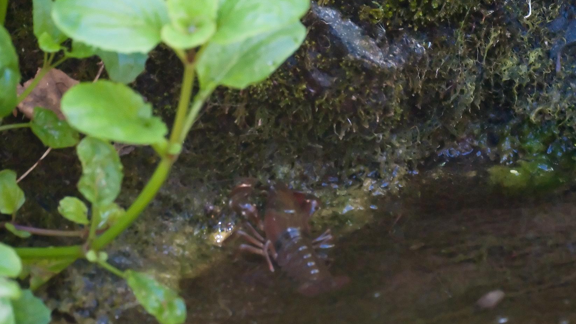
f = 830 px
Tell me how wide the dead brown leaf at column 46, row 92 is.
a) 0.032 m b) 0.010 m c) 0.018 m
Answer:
a
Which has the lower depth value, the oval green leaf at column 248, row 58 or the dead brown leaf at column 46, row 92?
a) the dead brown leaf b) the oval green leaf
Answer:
b
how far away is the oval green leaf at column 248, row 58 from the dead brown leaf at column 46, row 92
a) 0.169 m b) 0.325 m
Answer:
a
